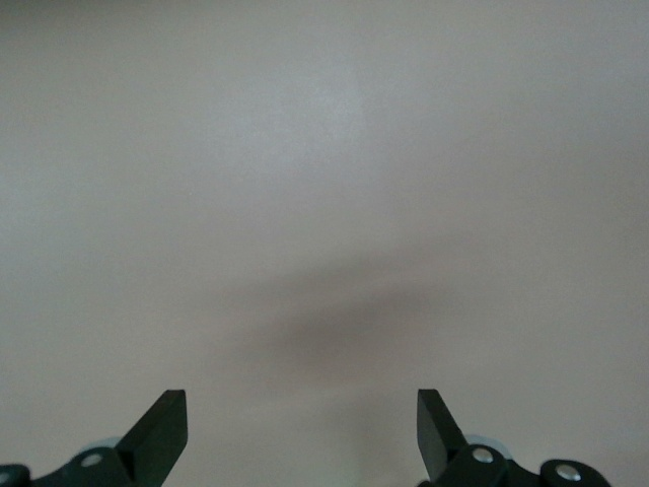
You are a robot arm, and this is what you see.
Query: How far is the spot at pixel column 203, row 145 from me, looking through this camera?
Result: About 0.558 m from the camera.
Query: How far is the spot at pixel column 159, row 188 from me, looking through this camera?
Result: About 0.570 m from the camera.
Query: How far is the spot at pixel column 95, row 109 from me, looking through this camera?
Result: About 0.550 m from the camera.
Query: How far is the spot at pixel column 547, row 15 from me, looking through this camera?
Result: About 0.525 m from the camera.
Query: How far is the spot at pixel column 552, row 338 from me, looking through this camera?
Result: About 0.605 m from the camera.
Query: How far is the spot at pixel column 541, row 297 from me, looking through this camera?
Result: About 0.594 m from the camera.
